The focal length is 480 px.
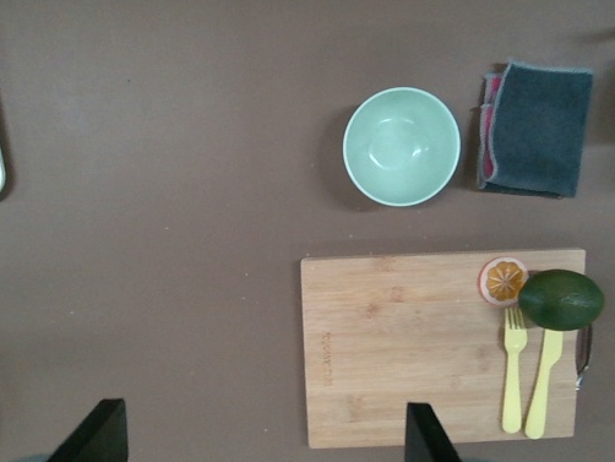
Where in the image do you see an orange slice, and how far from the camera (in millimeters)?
(505, 282), 546 millimeters

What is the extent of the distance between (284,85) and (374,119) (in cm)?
10.8

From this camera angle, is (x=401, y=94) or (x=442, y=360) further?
(x=442, y=360)

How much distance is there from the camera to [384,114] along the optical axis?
512 mm

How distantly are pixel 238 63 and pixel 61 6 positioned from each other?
20.3 centimetres

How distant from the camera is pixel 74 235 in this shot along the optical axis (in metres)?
0.554

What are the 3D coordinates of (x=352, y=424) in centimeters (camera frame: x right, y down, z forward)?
(5.5, 23.8, 57.6)

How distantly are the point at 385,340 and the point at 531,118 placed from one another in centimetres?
29.7

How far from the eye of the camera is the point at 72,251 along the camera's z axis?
0.557 metres

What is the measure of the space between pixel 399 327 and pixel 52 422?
1.484 ft

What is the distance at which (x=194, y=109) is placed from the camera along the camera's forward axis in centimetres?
53.5

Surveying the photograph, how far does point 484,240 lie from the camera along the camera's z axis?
0.558m

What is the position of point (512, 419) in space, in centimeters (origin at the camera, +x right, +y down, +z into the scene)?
(25.1, 23.1, 57.3)

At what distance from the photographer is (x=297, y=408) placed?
58.5cm

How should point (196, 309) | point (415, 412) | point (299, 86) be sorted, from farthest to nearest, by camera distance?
point (196, 309)
point (299, 86)
point (415, 412)

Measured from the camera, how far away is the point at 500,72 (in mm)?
526

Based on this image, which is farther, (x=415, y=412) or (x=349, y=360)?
(x=349, y=360)

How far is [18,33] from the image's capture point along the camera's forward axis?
0.522 m

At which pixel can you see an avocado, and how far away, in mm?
(561, 299), 495 mm
